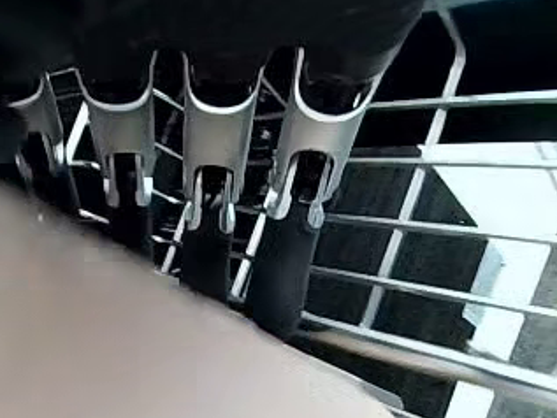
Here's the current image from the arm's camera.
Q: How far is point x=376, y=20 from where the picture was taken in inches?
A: About 3.3 in.
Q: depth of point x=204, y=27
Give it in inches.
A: About 3.1 in.
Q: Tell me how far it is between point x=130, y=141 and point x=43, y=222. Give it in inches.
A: About 1.4 in.
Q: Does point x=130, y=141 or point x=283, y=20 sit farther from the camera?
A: Point x=130, y=141.
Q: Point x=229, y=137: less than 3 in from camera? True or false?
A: False.
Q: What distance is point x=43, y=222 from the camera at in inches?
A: About 3.4 in.
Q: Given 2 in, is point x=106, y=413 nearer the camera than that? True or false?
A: False.
